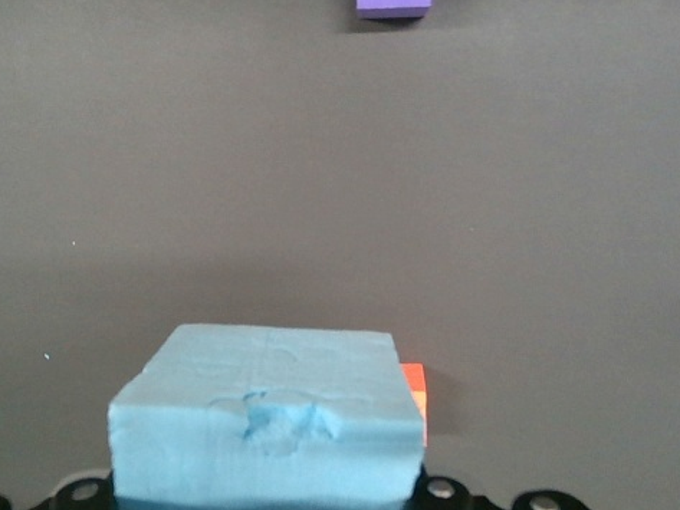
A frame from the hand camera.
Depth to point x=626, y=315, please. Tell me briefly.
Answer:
581 mm or so.
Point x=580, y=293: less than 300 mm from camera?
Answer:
no
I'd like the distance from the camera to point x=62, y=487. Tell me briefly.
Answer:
Roughly 116 mm from the viewpoint.
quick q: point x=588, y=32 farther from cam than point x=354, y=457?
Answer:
yes
